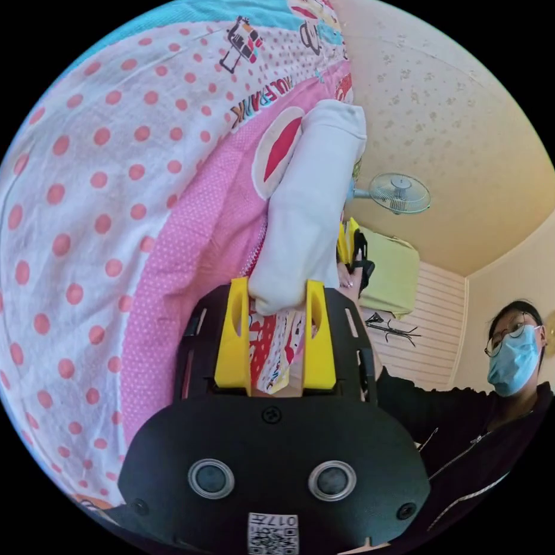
[request] Guess how far pixel 144,290 is from the lens. No need to be exact. Write numbers in words.
[reply] Six centimetres.
[request] Guess how far pixel 151,314 is from the lens. No need to be exact. Write numbers in words.
[reply] Six centimetres.
[request] Guess how far pixel 289,185 is from the lens. No need to be exact. Write numbers in words.
[reply] Fourteen centimetres.
[request] Guess how far pixel 151,211 is from the lens. No need to be exact. Write numbers in words.
[reply] Six centimetres.
[request] Guess how far pixel 198,228 is from the lens. No need to be exact. Write numbers in words.
[reply] Eight centimetres.
[request] Guess how far pixel 224,139 is from the lens. No need to be exact. Write numbers in words.
[reply] Nine centimetres.
[request] Find the distance between pixel 381,242 and the camera. No need to be exact. Write numbers in words.
[reply] One hundred eighty-one centimetres.
